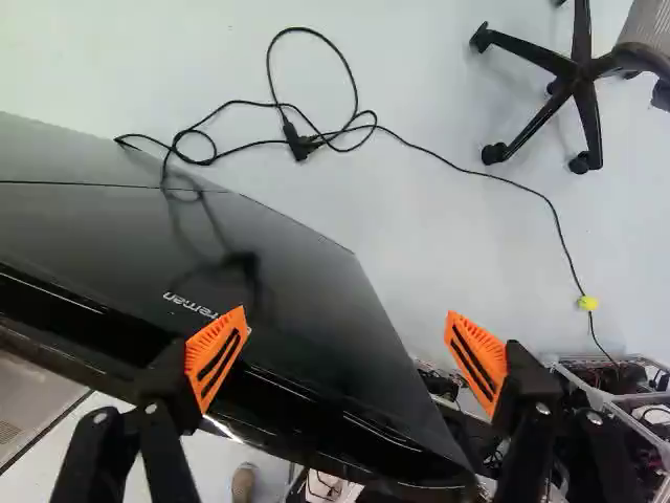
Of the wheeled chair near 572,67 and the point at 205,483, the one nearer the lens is the wheeled chair near 572,67.
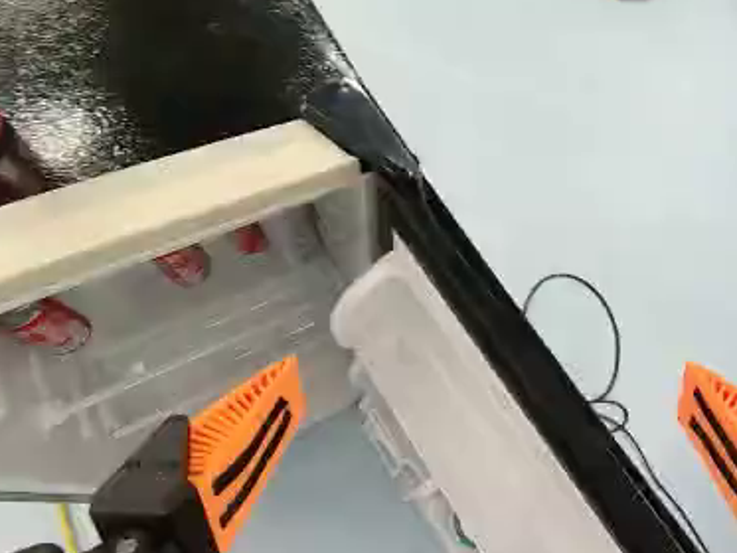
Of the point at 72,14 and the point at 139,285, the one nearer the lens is the point at 72,14.
